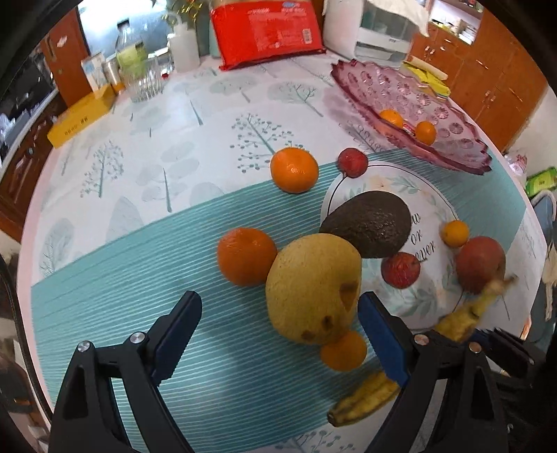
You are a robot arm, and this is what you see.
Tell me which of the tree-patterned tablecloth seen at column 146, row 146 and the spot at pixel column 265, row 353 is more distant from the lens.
The tree-patterned tablecloth seen at column 146, row 146
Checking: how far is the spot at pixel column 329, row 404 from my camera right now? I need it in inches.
5.1 inches
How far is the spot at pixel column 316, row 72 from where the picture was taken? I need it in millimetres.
347 millimetres
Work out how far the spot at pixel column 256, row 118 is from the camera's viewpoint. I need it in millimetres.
260 millimetres
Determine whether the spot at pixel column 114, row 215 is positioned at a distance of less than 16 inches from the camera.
Yes
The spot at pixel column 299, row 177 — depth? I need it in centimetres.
18.2 centimetres
